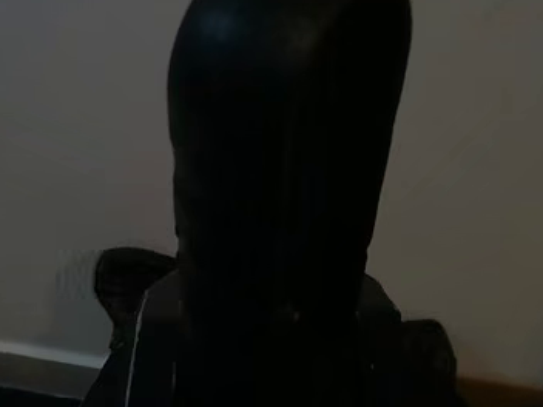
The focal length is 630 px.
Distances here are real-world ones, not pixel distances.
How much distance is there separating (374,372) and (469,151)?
34.5 centimetres

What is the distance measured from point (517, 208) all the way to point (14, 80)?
1.127 ft

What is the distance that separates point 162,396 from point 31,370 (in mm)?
630

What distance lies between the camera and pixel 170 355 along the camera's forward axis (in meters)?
0.074

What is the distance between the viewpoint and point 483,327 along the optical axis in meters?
0.492

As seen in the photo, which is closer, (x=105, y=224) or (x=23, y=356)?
(x=105, y=224)

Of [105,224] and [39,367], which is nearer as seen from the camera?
[105,224]

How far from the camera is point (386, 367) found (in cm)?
7.5

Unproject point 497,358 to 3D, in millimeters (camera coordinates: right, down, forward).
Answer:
(172, 120, 512)

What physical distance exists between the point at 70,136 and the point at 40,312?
22.1 cm

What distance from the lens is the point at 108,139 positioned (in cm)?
42.6

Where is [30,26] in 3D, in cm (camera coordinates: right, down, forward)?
(-15.4, -11.2, 37.6)

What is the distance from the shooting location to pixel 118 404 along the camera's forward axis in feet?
0.225

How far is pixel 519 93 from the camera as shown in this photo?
0.368 metres

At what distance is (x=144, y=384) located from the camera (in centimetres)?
7.0

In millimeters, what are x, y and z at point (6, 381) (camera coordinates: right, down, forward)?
(-286, 193, 653)

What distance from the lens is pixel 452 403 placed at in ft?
0.237

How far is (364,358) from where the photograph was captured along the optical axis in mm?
76

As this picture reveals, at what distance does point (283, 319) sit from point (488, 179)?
0.369 metres
